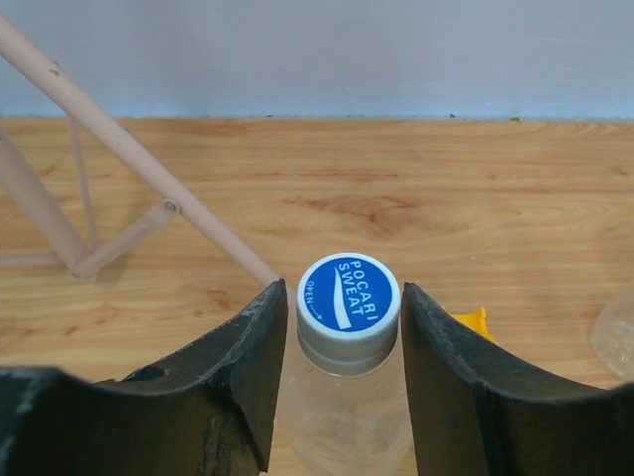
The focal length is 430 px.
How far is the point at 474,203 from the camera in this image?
419 millimetres

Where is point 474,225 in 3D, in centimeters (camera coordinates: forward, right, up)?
(40.2, 15.1, 1.2)

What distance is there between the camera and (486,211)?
413 millimetres

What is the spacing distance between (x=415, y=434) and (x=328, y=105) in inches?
17.99

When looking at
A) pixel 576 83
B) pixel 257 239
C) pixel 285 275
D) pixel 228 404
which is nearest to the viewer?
pixel 228 404

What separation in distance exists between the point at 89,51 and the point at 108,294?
0.910ft

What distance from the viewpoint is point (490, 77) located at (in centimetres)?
49.1

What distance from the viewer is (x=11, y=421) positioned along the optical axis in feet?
0.111

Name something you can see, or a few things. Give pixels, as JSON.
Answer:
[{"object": "clear bottle", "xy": [343, 417]}]

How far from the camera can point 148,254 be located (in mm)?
390

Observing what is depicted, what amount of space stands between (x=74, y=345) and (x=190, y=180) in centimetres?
18.6

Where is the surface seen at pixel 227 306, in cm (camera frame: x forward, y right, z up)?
(35.5, -7.2, -5.6)

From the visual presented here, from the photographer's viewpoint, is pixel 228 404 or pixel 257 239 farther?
pixel 257 239

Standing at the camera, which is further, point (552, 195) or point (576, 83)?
point (576, 83)

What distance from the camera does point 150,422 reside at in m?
0.048

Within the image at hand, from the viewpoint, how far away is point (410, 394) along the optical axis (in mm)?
126

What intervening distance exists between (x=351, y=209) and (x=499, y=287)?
154mm

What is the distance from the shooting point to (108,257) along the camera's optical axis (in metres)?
0.297
